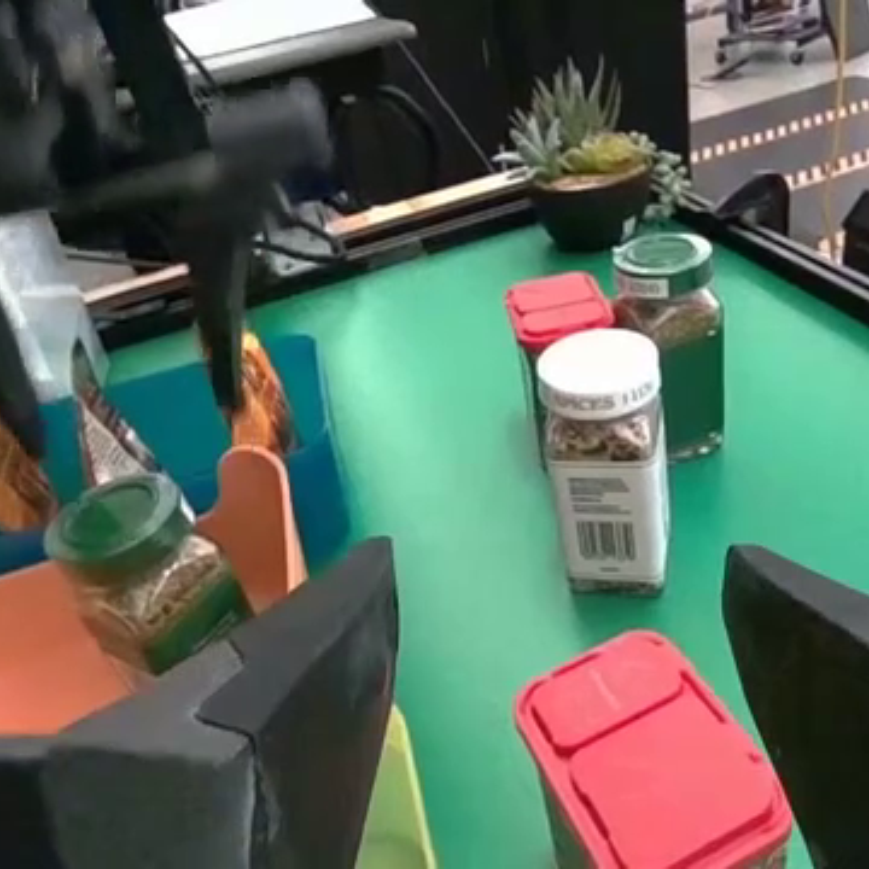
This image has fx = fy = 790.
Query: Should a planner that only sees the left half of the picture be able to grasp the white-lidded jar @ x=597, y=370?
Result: no
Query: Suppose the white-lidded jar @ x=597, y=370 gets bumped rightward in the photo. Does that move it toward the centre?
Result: no
